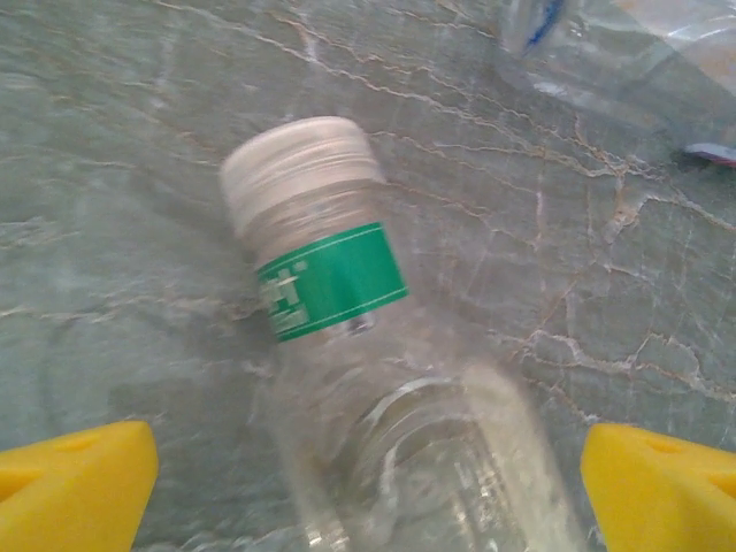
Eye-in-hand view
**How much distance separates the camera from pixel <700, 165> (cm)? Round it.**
Around 20 cm

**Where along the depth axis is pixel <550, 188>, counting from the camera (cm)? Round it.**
Around 17 cm

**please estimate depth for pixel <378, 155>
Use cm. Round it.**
Around 16 cm

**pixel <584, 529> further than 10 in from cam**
No

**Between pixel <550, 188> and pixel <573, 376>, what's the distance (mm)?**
Around 72 mm

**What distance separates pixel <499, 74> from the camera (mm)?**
Around 174 mm

